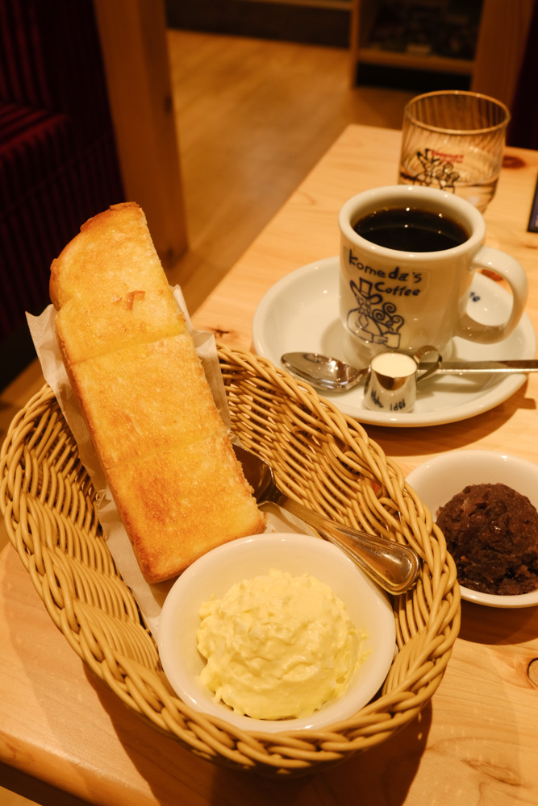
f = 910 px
### How far away does the white coffee mug sit from the point where this was shot?
~43.8 centimeters.

### Need depth of the whipped butter spread from the camera.
~33.8 centimeters.

### depth from camera for the drinking glass
~54.8 centimeters.

### How far into the scene is the white ceramic bowl at <256, 565>, counting from the camera?
~37.8 centimeters.

### Of the point at <223, 629> and the thick slice of toast, which has the smaller depth?
The point at <223, 629>.

### From the white ceramic bowl at <256, 565>, how far is the thick slice of toast at <147, 396>?
~9.0 centimeters.

### Depth of the metal spoon at <347, 538> from the viewer?
~37.2 centimeters.

